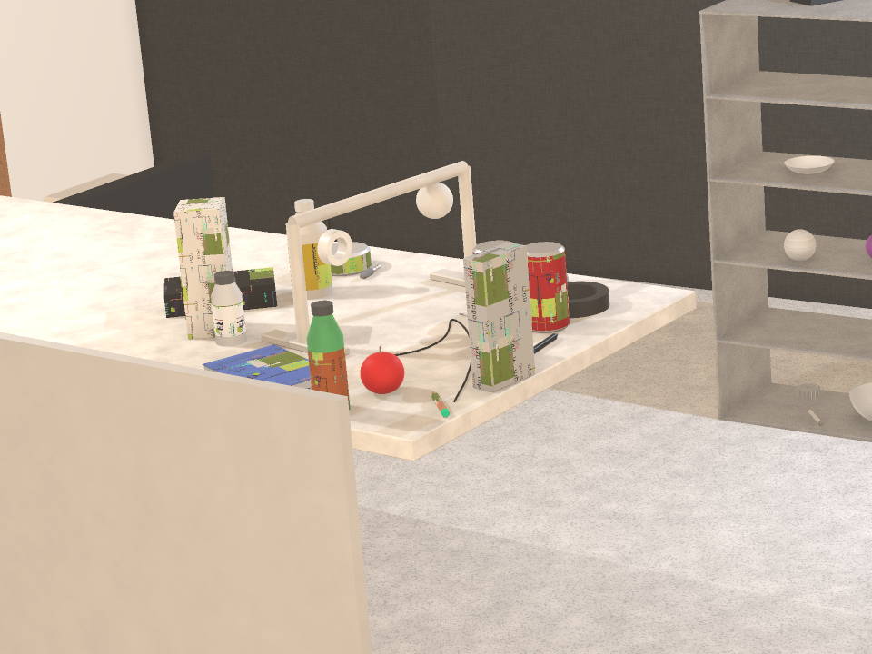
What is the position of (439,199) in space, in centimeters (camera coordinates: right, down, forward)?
(0.5, -19.3, 375.7)

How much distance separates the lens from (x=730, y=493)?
4.963m

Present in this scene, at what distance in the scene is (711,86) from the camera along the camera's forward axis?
516.5 cm

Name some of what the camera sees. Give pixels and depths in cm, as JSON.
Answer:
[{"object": "bottle", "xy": [326, 351], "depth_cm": 332.2}, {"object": "can", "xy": [548, 287], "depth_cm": 359.3}]

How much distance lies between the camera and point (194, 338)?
372.3 cm

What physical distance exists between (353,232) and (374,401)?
3496mm

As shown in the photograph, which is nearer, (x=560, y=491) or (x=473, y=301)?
(x=473, y=301)

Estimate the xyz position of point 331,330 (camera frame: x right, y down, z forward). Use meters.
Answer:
(-0.139, 0.004, 3.321)

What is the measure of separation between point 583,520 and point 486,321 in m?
1.596

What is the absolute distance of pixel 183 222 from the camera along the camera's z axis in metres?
3.667

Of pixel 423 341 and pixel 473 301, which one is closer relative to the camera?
pixel 473 301

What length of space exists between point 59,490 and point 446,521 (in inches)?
62.22

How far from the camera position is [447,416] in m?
3.308

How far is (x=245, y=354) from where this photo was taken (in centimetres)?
359.0

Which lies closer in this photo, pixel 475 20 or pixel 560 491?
pixel 560 491

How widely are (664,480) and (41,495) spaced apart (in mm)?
1870

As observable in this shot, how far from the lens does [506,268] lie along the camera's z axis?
336.7 cm

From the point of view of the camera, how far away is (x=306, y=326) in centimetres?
362.1
